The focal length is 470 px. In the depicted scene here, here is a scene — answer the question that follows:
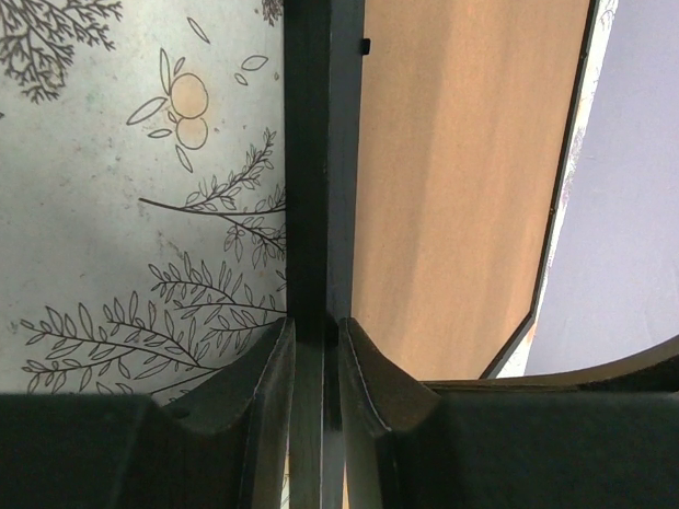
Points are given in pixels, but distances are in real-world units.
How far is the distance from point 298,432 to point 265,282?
0.056 m

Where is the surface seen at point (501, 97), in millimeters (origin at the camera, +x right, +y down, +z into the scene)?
(84, -81, 249)

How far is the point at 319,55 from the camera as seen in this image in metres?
0.120

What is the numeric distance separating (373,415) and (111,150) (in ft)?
0.229

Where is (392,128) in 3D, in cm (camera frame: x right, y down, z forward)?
(1.8, -4.2, 16.1)

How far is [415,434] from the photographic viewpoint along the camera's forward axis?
4.3 cm

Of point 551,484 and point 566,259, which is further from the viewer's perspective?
point 566,259

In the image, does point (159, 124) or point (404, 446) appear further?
point (159, 124)

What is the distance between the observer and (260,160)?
4.90 inches

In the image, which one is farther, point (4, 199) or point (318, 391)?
point (318, 391)

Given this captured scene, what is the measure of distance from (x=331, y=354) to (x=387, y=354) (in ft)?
0.187

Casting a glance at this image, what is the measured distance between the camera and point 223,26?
4.16 inches

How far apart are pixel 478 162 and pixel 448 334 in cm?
9.5

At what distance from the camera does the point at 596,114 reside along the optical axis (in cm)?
56.3

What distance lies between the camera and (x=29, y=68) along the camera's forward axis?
7.6 cm

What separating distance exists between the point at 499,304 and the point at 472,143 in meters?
0.163

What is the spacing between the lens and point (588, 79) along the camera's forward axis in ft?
1.558

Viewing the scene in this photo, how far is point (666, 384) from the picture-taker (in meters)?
0.133

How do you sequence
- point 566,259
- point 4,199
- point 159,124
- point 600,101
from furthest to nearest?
point 566,259 > point 600,101 > point 159,124 > point 4,199

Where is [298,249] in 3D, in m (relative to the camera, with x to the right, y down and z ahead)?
(-0.012, -0.002, 0.140)

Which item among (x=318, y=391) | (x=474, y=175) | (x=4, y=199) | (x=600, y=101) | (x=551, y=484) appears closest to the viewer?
(x=551, y=484)

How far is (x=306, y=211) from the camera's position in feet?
0.444
